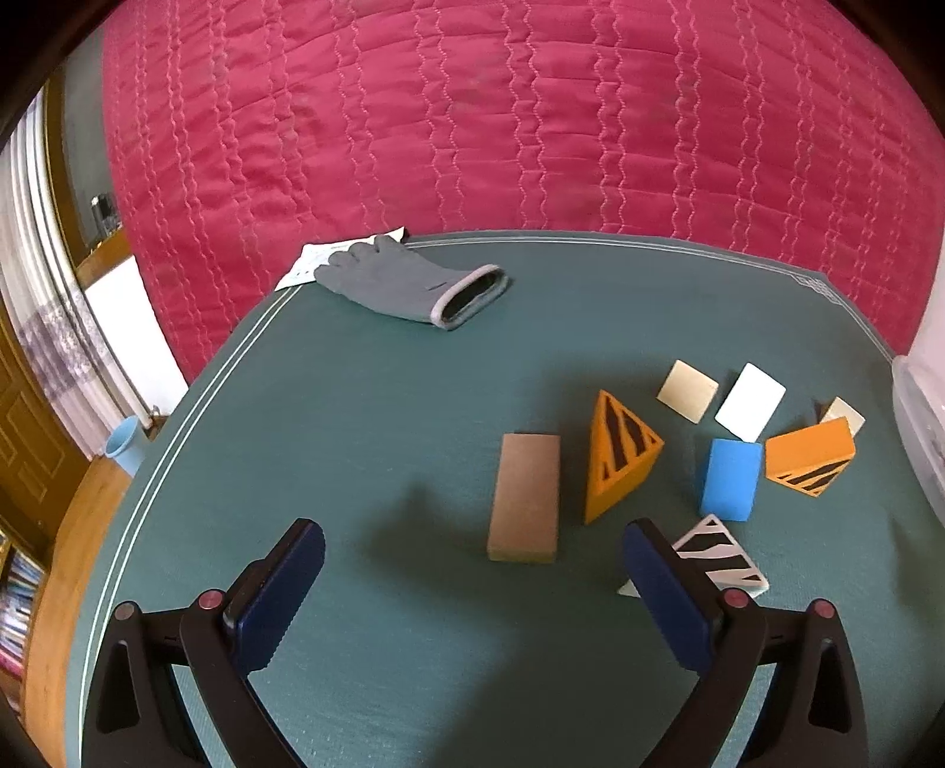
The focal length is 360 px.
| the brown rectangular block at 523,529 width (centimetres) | 2.7 |
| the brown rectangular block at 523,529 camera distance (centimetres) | 13.8 |
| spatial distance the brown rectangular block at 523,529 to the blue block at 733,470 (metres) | 0.103 |
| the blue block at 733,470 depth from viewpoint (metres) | 0.137 |
